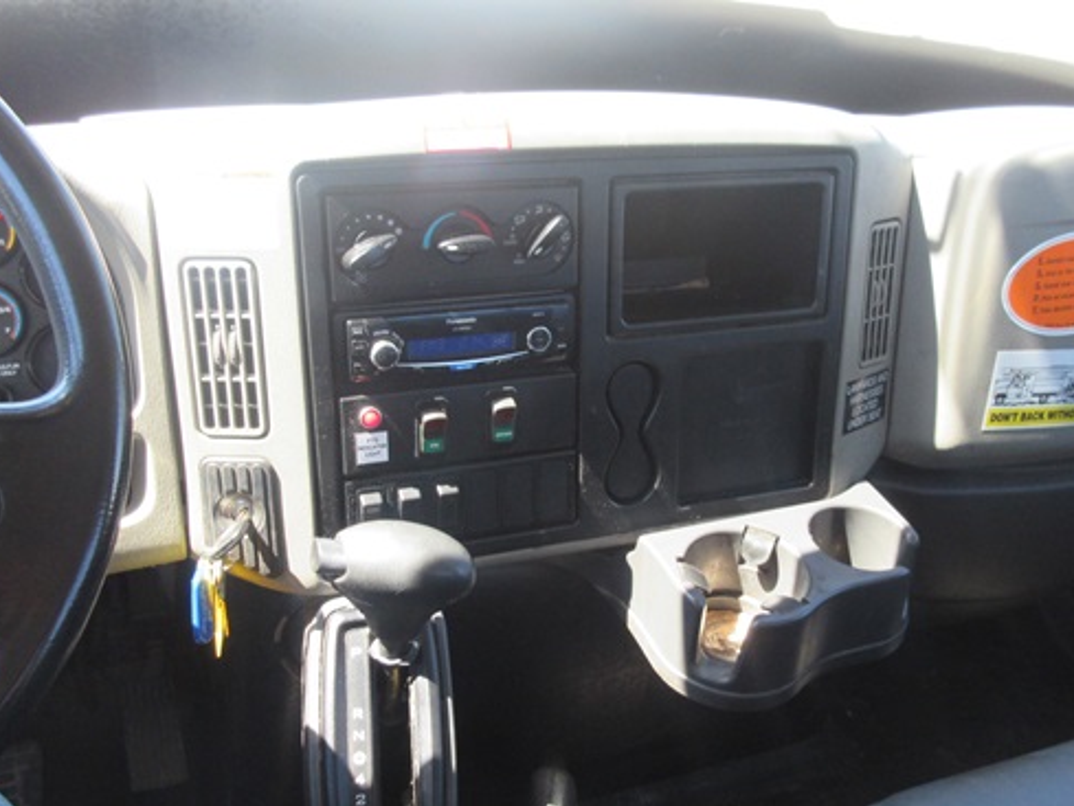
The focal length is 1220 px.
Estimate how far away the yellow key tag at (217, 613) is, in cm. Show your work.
Edge pixels: (215, 578), (220, 659)
Real span ≈ 8.2 cm
Apparent span = √((220 - 215)² + (659 - 578)²) = 81 px
Distance from the camera = focal length · real span / apparent span = 1220 · 8.2 / 81 = 123.5 cm
